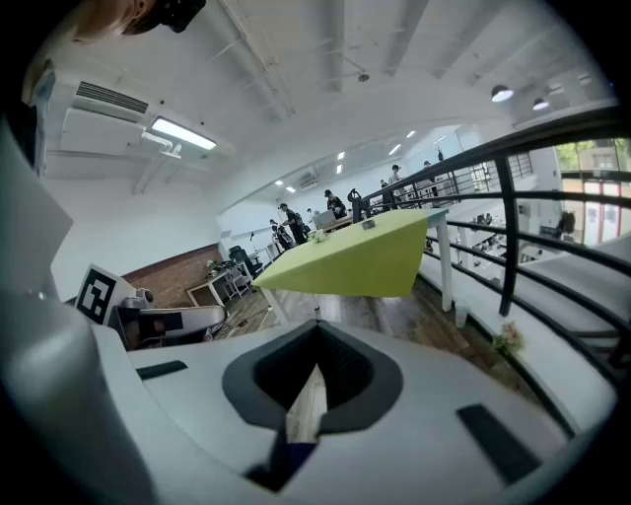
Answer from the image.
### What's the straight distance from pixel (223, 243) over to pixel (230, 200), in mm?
1124

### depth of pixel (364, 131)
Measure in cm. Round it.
266

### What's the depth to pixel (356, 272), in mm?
756

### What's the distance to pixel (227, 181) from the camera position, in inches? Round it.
128

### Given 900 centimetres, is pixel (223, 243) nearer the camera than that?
yes

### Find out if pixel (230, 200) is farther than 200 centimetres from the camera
yes

